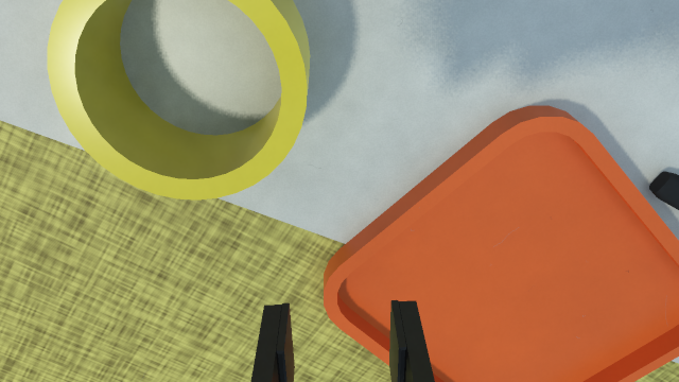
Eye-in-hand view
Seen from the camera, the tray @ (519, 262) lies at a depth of 29.3 cm.
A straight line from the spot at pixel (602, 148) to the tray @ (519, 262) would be 8.0 cm long.
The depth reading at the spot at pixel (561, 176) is 26.7 cm.
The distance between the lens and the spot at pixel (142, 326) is 31.3 cm.
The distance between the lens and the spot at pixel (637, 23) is 23.5 cm.
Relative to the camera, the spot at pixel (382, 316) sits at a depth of 30.9 cm.
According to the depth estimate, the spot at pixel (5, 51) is 23.3 cm from the camera.
